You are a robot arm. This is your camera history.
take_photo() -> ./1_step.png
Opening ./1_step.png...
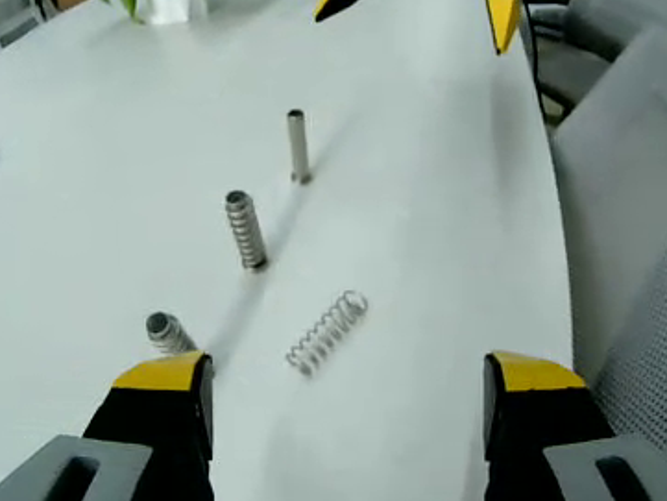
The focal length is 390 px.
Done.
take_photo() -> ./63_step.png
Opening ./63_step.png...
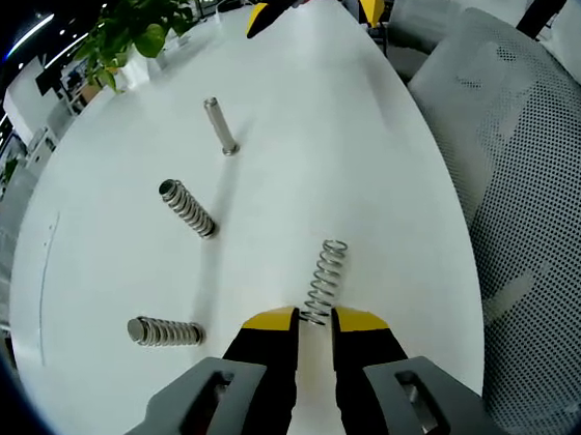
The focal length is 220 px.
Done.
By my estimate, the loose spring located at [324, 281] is 13.1 cm from the camera.
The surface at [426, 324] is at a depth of 10.6 cm.
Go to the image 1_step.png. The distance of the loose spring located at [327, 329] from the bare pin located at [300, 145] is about 12.7 cm.
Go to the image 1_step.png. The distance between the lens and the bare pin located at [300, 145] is 26.2 cm.
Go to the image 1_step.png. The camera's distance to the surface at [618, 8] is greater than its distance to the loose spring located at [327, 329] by 77.7 cm.
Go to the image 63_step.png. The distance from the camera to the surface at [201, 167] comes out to 19.4 cm.
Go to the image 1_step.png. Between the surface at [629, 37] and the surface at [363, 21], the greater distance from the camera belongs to the surface at [629, 37].
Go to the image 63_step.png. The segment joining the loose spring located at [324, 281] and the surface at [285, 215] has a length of 5.4 cm.
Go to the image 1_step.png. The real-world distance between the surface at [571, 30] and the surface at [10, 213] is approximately 177.2 cm.
